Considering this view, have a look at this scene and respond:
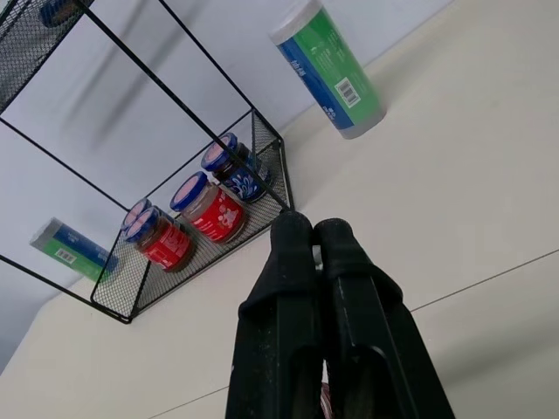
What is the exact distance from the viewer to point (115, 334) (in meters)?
0.47

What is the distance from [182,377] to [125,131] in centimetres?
39.0

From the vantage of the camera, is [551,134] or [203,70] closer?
[551,134]

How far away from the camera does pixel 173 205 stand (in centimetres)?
40.0

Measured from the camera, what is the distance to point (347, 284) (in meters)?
0.07

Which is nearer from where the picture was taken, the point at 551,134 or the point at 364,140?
the point at 551,134

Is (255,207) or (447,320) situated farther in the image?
(255,207)

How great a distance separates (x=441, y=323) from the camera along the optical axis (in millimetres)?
207

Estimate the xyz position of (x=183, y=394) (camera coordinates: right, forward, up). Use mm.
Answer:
(-83, 312, -170)

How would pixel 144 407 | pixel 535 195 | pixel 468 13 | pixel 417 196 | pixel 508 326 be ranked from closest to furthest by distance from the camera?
1. pixel 508 326
2. pixel 535 195
3. pixel 417 196
4. pixel 144 407
5. pixel 468 13

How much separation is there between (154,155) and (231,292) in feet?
1.03

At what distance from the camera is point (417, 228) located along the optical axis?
264 millimetres

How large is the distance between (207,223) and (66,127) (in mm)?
325

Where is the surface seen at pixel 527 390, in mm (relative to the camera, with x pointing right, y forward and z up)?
(122, 164, -88)

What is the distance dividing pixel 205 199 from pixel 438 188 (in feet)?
0.79

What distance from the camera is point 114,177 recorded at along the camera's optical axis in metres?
0.59

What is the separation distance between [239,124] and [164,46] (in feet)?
0.49

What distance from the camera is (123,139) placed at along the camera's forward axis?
21.80 inches

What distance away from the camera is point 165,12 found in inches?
17.51

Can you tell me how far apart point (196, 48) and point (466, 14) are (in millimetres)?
348

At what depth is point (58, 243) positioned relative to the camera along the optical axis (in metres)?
0.55

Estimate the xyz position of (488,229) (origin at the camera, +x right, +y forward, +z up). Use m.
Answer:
(0.142, 0.226, -0.013)

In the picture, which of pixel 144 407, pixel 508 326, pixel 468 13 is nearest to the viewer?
pixel 508 326
